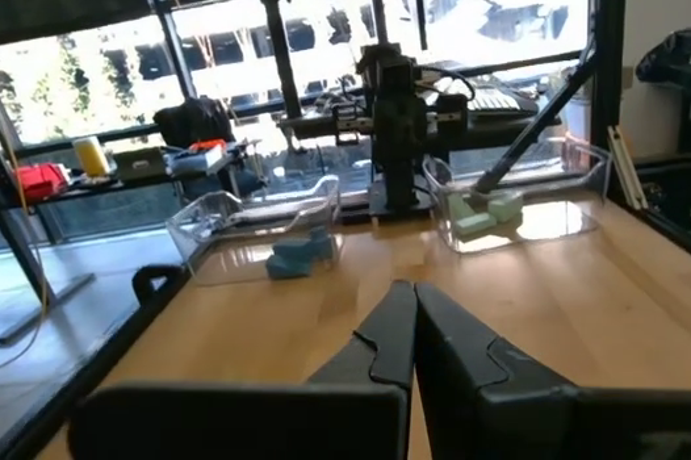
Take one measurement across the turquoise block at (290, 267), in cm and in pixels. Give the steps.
Actual span ≈ 6.8 cm
Edges: (266, 267), (310, 267)
Span in the image = 310 − 266 = 44 px
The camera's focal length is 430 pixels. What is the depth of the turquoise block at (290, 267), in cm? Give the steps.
Distance = focal length × actual span ÷ span in the image = 430 × 6.8 ÷ 44 = 66.5 cm
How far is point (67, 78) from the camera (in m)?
2.728
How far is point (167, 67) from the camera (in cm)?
272.8
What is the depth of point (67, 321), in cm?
210.3
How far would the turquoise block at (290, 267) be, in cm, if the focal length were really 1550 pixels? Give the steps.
Distance = focal length × actual span ÷ span in the image = 1550 × 6.8 ÷ 44 = 239.5 cm
